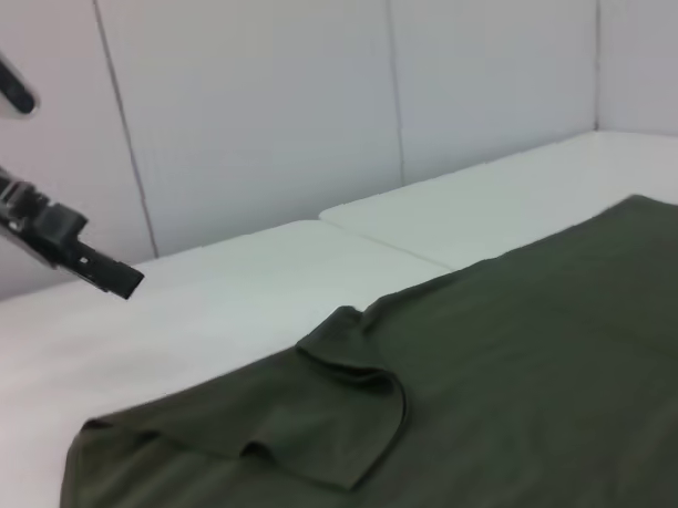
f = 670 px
How far back from the lens is the spot at pixel (33, 125)? 0.772 m
How far is the spot at pixel (574, 188) away from the spot at pixel (33, 125)? 0.669 m
is the spot at pixel (574, 188) closer than 2 m to the camera
Return a boolean. true
The spot at pixel (454, 178) or the spot at pixel (401, 406), farther from camera? the spot at pixel (454, 178)
Distance of the spot at pixel (472, 389) from the lens? 0.455 m
